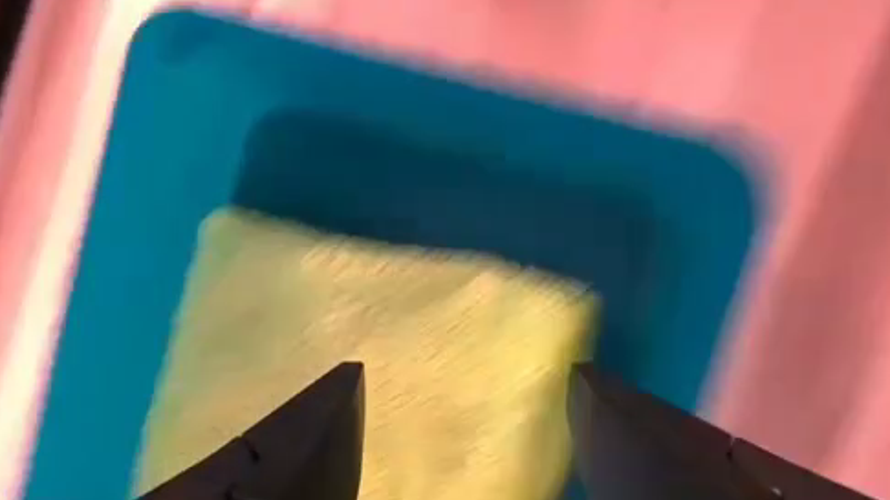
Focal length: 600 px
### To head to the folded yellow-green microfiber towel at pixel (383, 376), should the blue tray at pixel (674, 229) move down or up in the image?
down

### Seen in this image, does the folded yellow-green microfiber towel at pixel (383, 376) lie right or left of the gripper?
left

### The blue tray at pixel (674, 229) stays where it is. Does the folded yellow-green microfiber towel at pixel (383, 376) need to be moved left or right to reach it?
right

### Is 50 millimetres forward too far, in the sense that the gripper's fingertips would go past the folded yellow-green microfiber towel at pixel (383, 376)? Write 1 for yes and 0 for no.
0

